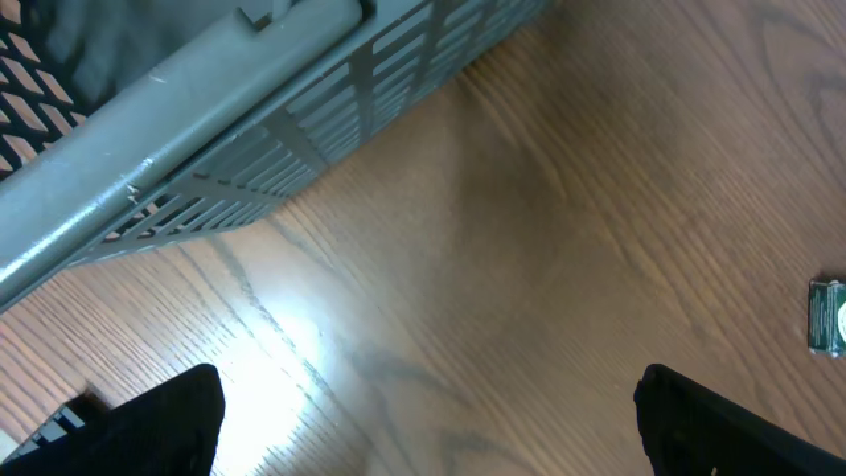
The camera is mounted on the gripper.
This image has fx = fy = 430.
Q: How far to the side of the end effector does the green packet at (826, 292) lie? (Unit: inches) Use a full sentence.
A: The lateral move that lines the hand up with the green packet at (826, 292) is 13.8 in to the right.
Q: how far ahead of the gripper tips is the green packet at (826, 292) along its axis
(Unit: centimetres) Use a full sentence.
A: The gripper's remaining advance to be level with the green packet at (826, 292) is 24.3 cm.
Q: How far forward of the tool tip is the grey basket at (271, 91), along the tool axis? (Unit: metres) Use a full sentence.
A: Looking down the gripper's axis, the fingertips are behind the grey basket at (271, 91) by 0.055 m.
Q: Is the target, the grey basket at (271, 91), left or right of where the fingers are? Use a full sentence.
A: To line up with the grey basket at (271, 91), the gripper must shift left.
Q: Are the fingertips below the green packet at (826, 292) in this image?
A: Yes.
